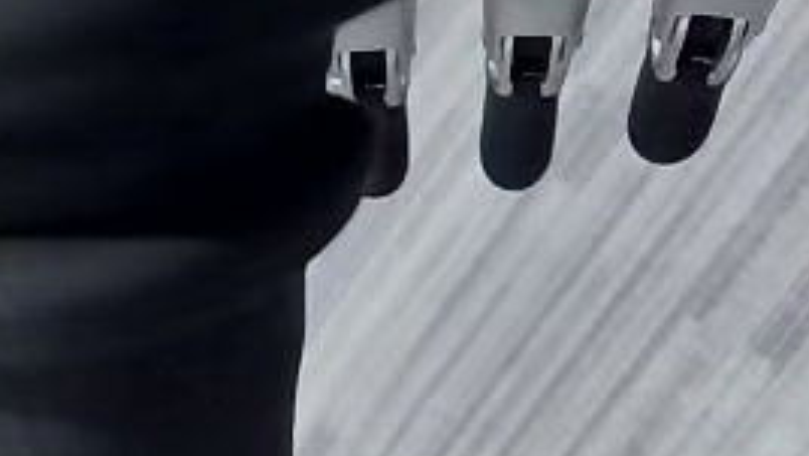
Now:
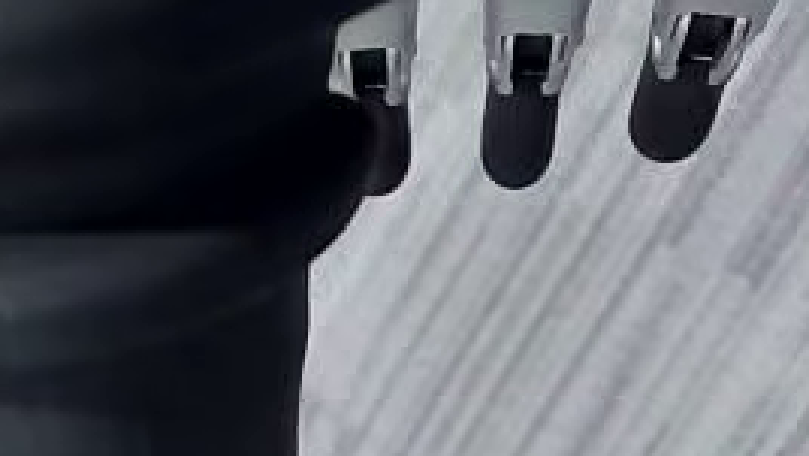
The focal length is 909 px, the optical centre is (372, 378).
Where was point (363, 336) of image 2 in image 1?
[380, 377]
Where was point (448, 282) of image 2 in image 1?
[469, 332]
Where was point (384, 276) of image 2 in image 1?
[406, 319]
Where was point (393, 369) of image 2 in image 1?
[407, 414]
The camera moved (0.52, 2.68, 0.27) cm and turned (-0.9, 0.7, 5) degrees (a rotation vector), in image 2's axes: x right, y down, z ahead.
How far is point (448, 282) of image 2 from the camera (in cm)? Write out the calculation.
Same point in image 1: (469, 332)
Lens distortion: small
With the camera's turn undone = (469, 332) rotated by (0.9, -0.7, -5) degrees = (453, 310)
Parallax in y = 310 − 282 = 28 px
Pixels from centre = 310 − 378 = -68 px
Depth = (focal length × move down − pixels from centre × move ahead) ÷ parallax = (909 × 2.68 − (-68) × 0.27) ÷ 28 = (2436.12 − (-18.36)) ÷ 28 = 2454.48 ÷ 28 = 87.7 cm
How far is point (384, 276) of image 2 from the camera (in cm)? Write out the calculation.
Same point in image 1: (406, 319)
Lens distortion: small
With the camera's turn undone = (406, 319) rotated by (0.9, -0.7, -5) degrees = (389, 302)
Parallax in y = 302 − 276 = 26 px
Pixels from centre = 302 − 378 = -76 px
Depth = (focal length × move down − pixels from centre × move ahead) ÷ parallax = (909 × 2.68 − (-76) × 0.27) ÷ 26 = (2436.12 − (-20.52)) ÷ 26 = 2456.64 ÷ 26 = 94.5 cm
